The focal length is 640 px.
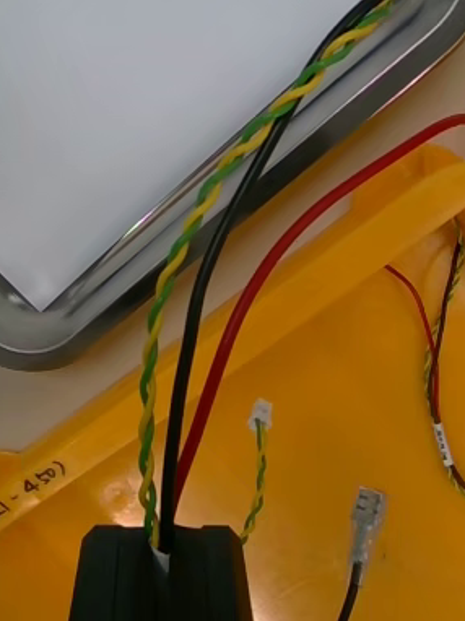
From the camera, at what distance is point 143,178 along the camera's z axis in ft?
0.876

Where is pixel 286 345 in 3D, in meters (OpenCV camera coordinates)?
(0.024, 0.015, 0.303)

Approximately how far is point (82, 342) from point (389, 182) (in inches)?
5.67

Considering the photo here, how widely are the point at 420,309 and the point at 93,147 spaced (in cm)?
16.1

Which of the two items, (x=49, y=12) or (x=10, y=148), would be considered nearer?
(x=49, y=12)

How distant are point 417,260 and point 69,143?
15.8 cm

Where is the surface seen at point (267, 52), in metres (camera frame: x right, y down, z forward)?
(0.014, -0.102, 0.247)

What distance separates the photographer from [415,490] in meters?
0.338

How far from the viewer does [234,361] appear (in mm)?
234

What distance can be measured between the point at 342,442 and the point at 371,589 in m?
0.094

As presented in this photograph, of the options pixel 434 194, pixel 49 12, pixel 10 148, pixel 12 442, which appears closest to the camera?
pixel 434 194

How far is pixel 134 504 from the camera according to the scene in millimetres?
341

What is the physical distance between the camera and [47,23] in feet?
0.784

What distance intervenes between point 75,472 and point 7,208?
0.115 meters

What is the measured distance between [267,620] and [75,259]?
23.0cm

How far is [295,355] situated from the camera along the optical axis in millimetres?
305

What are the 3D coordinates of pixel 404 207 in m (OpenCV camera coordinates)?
(0.054, -0.033, 0.209)

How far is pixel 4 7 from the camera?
0.236 m

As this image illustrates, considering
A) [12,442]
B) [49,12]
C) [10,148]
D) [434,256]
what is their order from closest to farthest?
[49,12]
[10,148]
[434,256]
[12,442]

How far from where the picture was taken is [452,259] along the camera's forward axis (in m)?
0.287

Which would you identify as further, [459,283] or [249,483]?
[249,483]

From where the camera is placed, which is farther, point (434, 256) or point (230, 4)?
point (434, 256)

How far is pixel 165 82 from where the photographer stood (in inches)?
9.85
